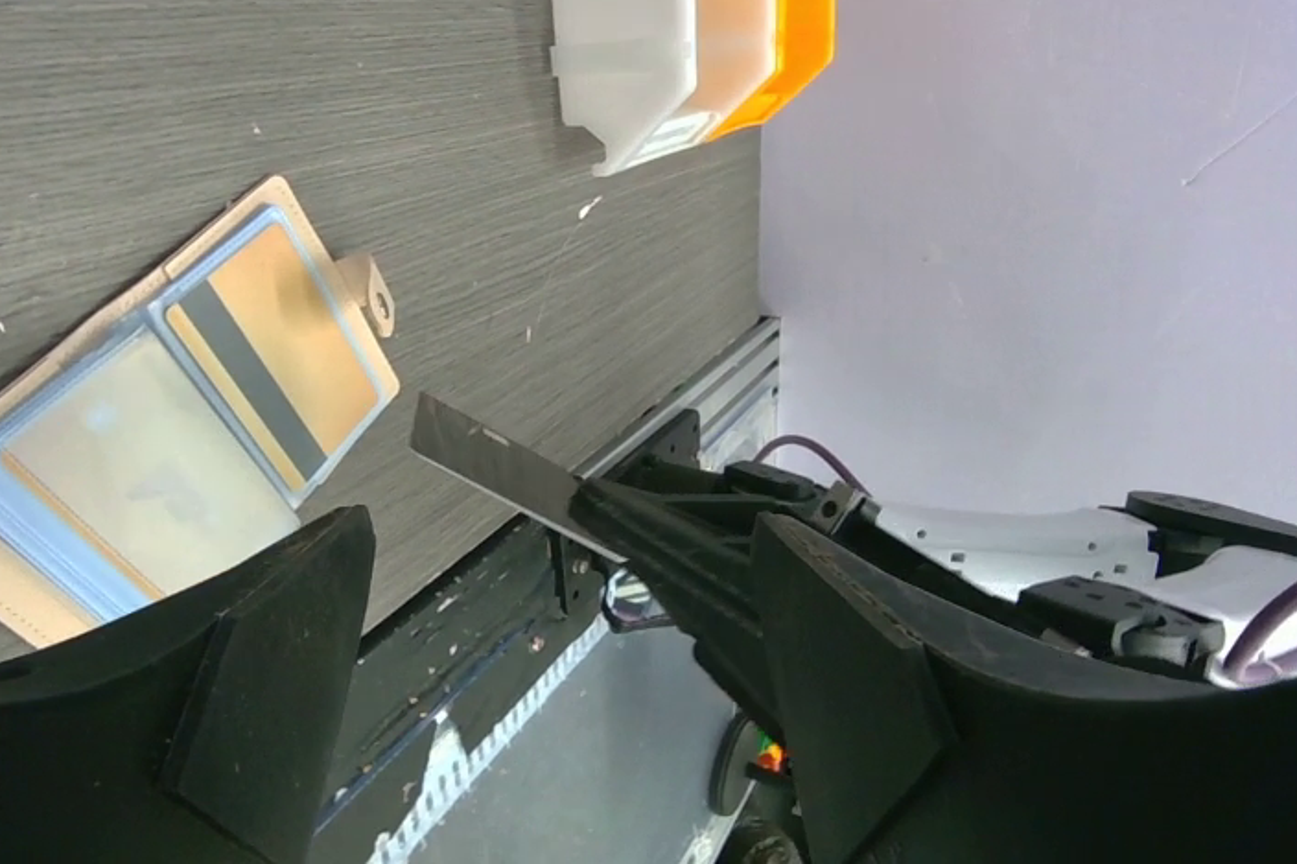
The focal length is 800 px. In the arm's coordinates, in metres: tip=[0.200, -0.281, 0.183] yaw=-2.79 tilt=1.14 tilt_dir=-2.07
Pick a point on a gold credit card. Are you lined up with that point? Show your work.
Gold credit card: pixel (255, 319)
Spot straight below the gripper: (91, 420)
Error right in the image ~ 0.059 m
Error up in the image ~ 0.023 m
Image right, in the arm's axes = (cos(yaw), sin(yaw)) = (cos(-2.79), sin(-2.79)) = (-0.939, -0.344)
Image up, in the arm's axes = (-sin(yaw), cos(yaw)) = (0.344, -0.939)
Move = error right * image right + error up * image up = 0.059 * (-0.939, -0.344) + 0.023 * (0.344, -0.939) = (-0.047, -0.042) m
New position = tip + move = (0.200, -0.281) + (-0.047, -0.042) = (0.153, -0.323) m
Distance to move = sqrt((-0.047)**2 + (-0.042)**2) = 0.063 m
Lined up (within 0.02 m)? 0.063 >= 0.02, so no
